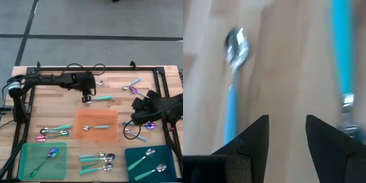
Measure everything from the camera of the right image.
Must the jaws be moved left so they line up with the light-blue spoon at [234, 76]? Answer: yep
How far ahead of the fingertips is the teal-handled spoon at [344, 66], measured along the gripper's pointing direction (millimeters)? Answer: 73 millimeters
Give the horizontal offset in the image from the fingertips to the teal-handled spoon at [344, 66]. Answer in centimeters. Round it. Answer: right: 6 centimeters
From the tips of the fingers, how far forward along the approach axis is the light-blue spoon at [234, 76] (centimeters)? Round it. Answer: 10 centimeters
